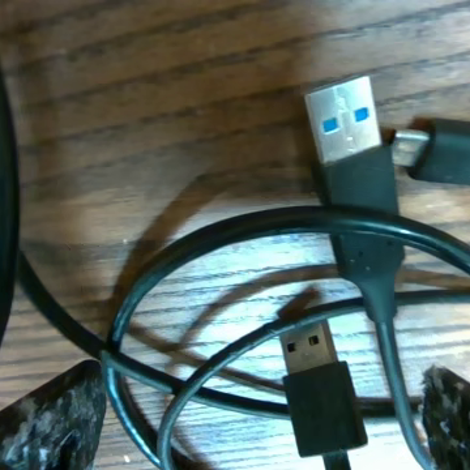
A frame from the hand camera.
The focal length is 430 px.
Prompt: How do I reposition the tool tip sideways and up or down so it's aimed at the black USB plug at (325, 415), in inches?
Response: You point straight at the black USB plug at (325, 415) after moving 0.5 inches right and 0.1 inches down.

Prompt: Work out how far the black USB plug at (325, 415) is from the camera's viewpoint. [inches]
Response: Seen from the camera, the black USB plug at (325, 415) lies at a depth of 3.6 inches.

